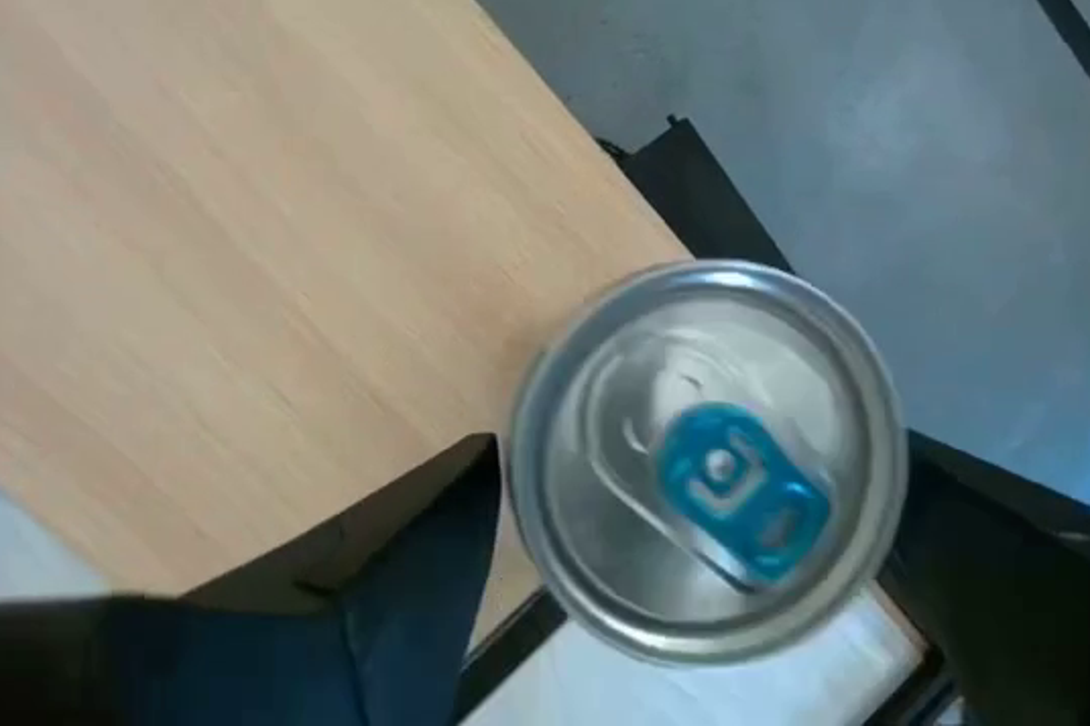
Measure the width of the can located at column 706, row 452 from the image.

5.9 centimetres

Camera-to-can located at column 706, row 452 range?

9.7 centimetres

